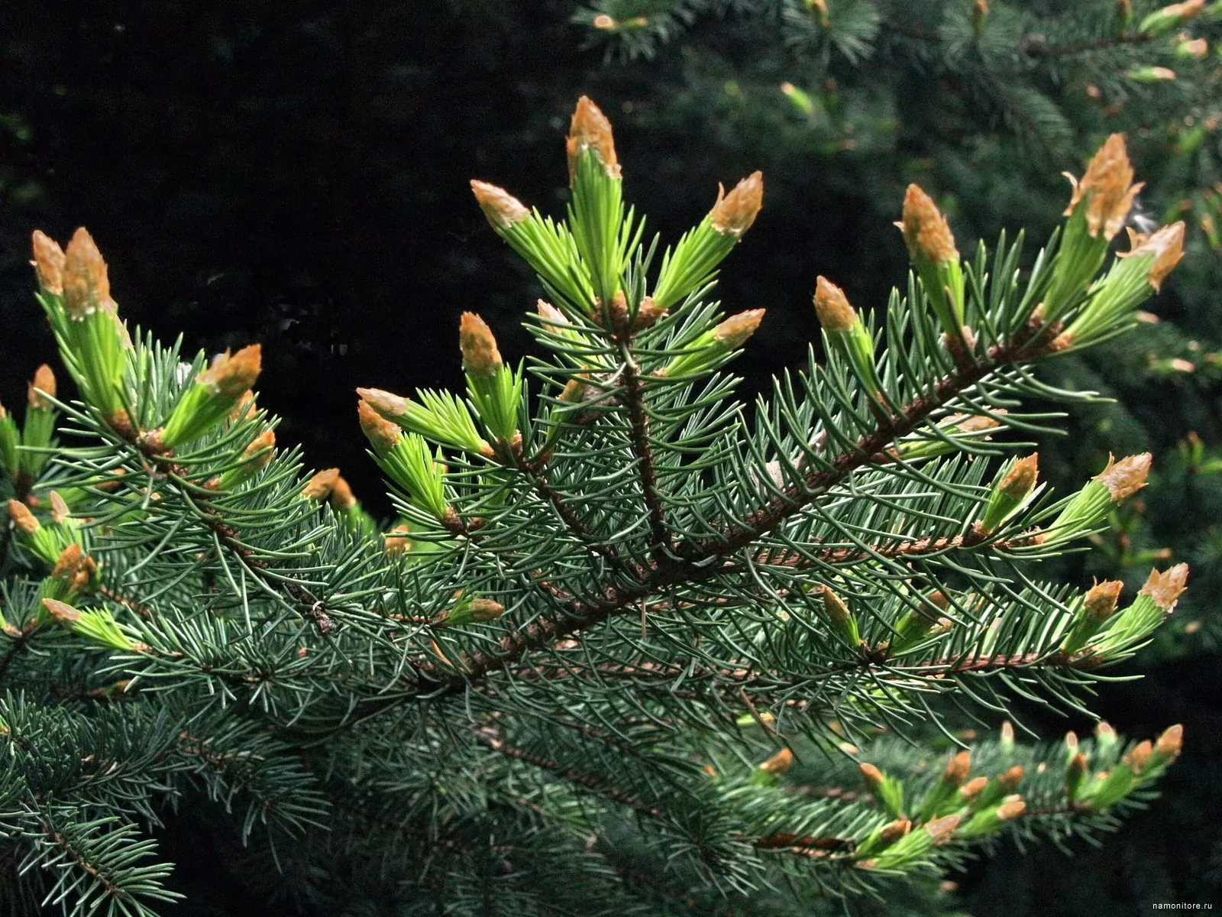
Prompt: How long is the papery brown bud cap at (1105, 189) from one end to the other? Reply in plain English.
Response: Based on the photo, the length of the papery brown bud cap at (1105, 189) is estimated at 1.7 cm.

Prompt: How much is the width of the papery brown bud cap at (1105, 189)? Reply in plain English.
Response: The width across the papery brown bud cap at (1105, 189) works out to 1.2 cm.

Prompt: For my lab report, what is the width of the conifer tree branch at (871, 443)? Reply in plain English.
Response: To fit around the conifer tree branch at (871, 443), the fingers should spread 0.4 cm.

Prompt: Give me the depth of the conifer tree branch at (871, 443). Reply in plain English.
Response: The conifer tree branch at (871, 443) is at a depth of 28.7 cm.

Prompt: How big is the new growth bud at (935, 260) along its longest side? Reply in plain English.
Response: The real-world length of the new growth bud at (935, 260) comes to approximately 2.9 cm.

